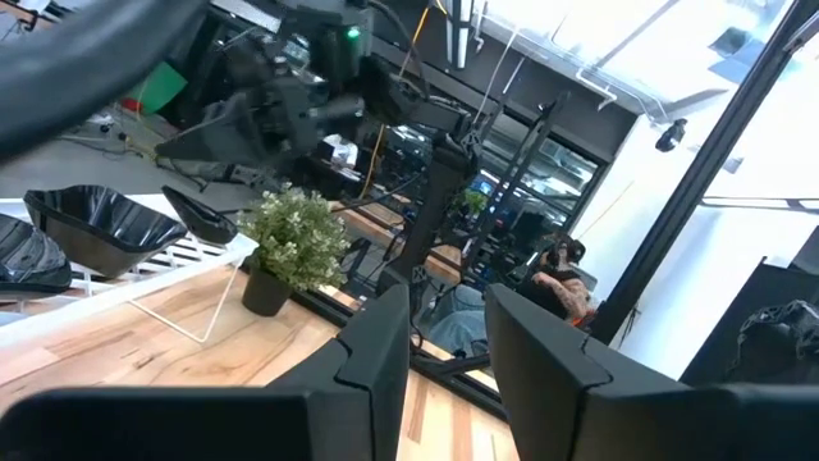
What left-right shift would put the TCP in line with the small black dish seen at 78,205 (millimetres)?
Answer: 310 mm to the left.
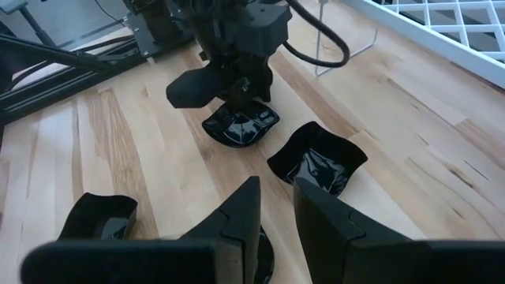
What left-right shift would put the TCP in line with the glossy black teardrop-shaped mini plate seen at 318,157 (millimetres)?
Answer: 73 mm to the right.
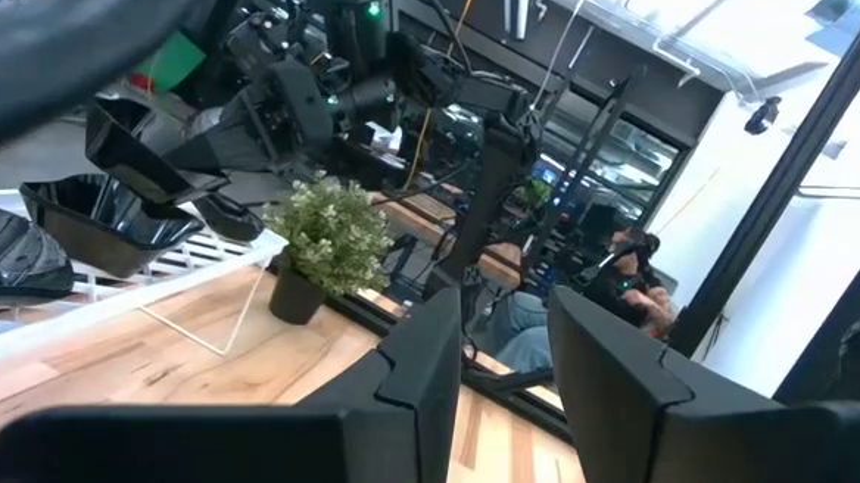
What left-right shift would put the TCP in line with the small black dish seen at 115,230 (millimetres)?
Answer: 247 mm to the left.
